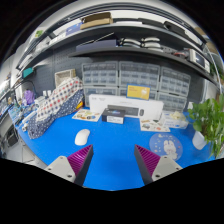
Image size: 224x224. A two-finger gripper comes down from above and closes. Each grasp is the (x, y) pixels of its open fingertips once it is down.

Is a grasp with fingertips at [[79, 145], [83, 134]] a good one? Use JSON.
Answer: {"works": false, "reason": "finger_hits_object"}

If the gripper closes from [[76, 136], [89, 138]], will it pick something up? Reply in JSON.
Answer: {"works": true}

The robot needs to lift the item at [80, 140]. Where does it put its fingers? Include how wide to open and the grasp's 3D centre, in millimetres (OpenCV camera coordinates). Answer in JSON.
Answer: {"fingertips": [[74, 138], [89, 140]], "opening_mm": 82, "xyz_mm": [-158, 144, 418]}

